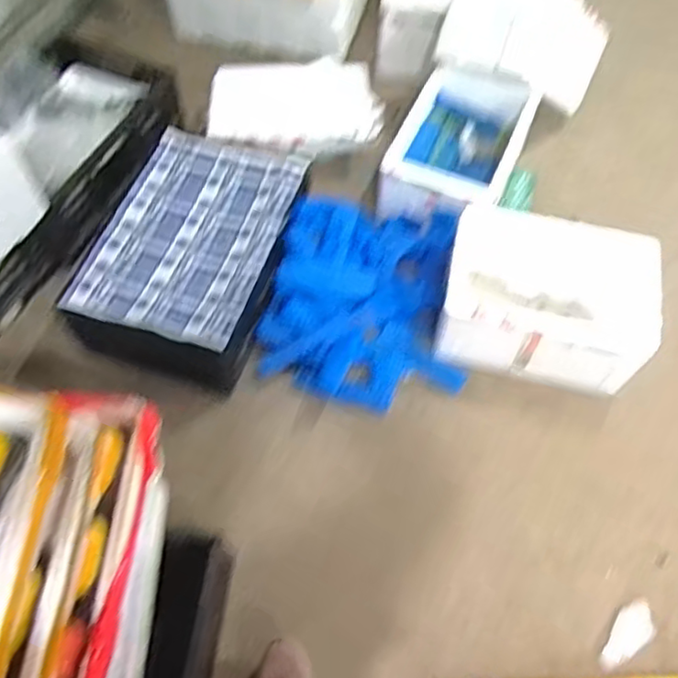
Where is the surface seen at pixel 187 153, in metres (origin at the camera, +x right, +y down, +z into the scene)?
(-0.369, -0.453, 1.578)

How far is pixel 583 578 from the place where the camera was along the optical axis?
4.398 ft

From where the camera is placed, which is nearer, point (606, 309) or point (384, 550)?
point (384, 550)

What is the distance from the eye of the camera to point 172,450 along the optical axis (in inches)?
55.86

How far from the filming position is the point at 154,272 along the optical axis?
4.601 ft

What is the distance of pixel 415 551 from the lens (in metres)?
1.32

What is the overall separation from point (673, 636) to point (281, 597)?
2.499 ft

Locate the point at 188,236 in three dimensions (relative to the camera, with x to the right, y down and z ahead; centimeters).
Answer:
(-34.1, -23.4, 147.2)

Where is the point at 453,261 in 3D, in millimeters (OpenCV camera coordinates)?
(261, -180, 1505)

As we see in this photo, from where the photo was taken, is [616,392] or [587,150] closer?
[616,392]

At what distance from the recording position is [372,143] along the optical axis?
179.3cm

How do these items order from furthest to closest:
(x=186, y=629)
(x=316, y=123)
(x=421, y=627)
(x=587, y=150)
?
(x=587, y=150) > (x=316, y=123) > (x=421, y=627) > (x=186, y=629)

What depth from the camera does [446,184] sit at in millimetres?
1546

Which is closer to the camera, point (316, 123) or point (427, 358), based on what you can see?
point (427, 358)

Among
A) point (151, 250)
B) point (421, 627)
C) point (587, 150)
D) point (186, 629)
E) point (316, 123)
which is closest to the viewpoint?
point (186, 629)

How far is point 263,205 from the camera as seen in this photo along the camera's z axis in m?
1.49

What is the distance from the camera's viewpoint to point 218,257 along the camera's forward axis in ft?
4.73

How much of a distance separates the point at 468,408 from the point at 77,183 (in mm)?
1038

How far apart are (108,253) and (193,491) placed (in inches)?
21.11

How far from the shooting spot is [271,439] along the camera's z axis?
1465 mm

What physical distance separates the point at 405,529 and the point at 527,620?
294 mm

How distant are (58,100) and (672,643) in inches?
74.76

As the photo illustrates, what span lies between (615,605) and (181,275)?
110.3cm
